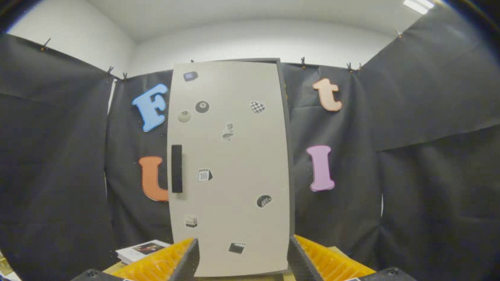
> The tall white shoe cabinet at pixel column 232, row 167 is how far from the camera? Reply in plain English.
438 mm, roughly.
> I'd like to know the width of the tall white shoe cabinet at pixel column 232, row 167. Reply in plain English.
About 287 mm.
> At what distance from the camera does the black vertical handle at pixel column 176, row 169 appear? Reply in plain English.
431 mm.
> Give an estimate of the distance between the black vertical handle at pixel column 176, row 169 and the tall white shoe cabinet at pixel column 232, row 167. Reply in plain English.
Estimated: 129 mm.
